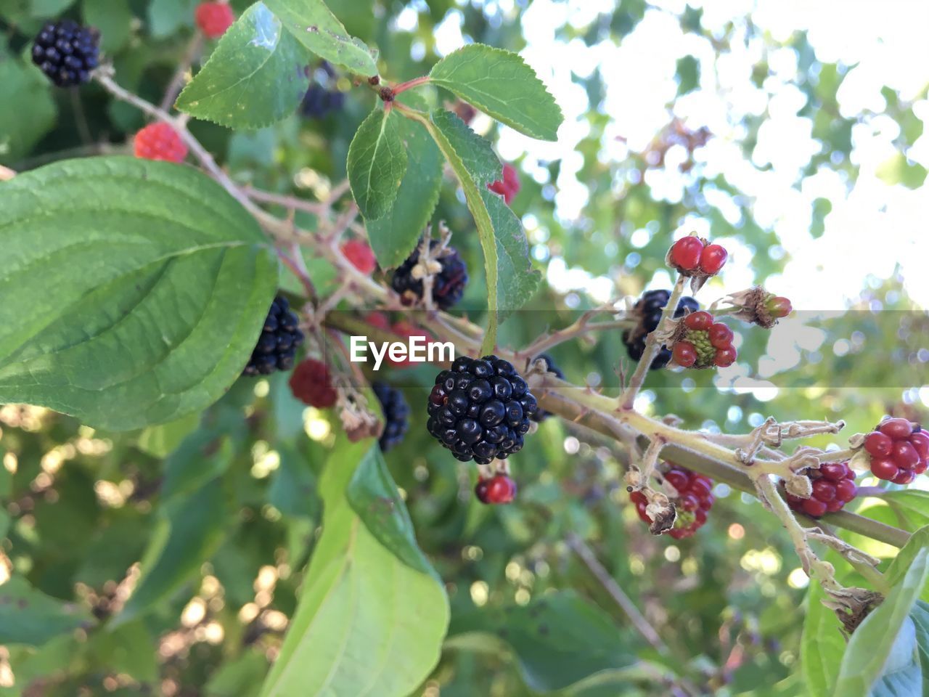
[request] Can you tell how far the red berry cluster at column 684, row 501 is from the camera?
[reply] 153 mm.
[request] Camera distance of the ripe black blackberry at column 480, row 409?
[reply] 129 mm.
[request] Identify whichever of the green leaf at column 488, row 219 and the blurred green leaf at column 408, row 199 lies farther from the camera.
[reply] The blurred green leaf.
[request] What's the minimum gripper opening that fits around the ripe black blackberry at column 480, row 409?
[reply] 16 mm.
